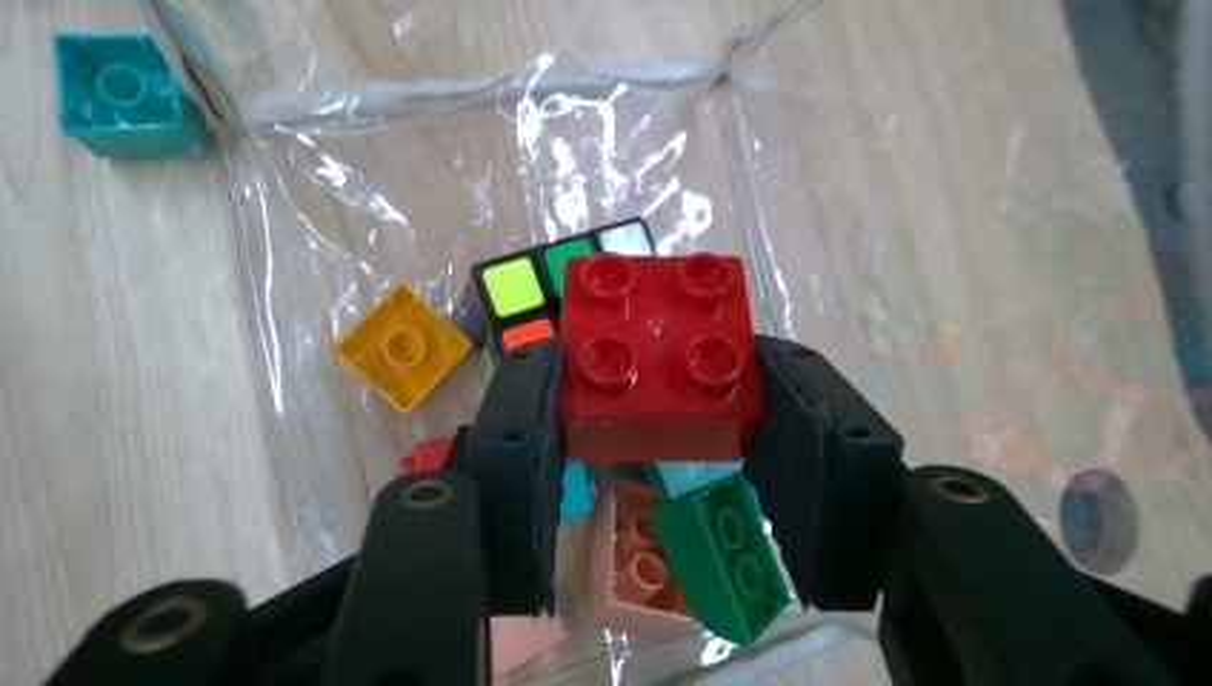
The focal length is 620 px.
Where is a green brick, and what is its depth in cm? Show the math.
Location: (727, 550)
Endpoints: (695, 492), (754, 641)
Apparent span = √((754 − 695)² + (641 − 492)²) = 160 px
True span ≈ 4.8 cm
Distance from the camera = focal length × true span / apparent span = 620 × 4.8 / 160 = 18.6 cm
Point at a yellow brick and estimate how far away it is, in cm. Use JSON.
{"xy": [401, 344], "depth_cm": 20.3}
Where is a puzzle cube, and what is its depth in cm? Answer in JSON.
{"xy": [521, 292], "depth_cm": 17.6}
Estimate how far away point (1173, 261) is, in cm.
33.1
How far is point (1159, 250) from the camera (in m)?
0.33
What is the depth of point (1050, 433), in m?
0.29
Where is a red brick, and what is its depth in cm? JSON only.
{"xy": [658, 350], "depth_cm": 10.1}
